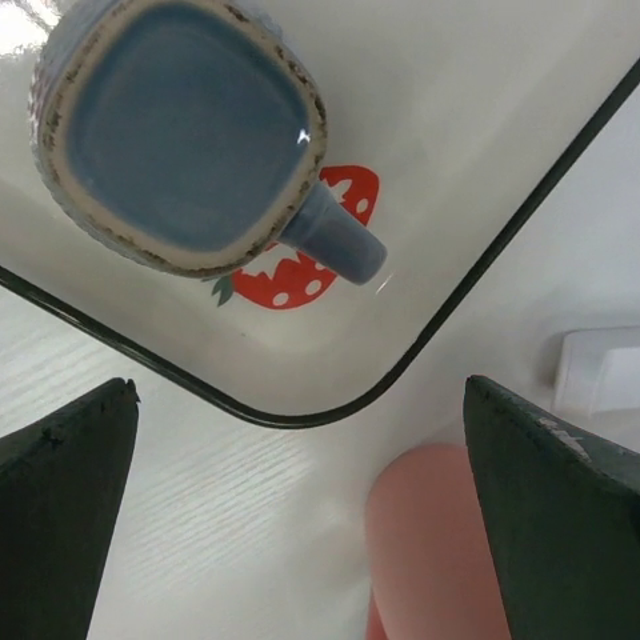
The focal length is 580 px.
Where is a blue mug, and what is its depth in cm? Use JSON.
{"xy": [176, 103], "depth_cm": 9.2}
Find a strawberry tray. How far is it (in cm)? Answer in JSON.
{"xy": [474, 87], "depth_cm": 19.1}
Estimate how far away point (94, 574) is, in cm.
11.8
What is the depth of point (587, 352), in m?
0.224
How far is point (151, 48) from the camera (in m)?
0.088
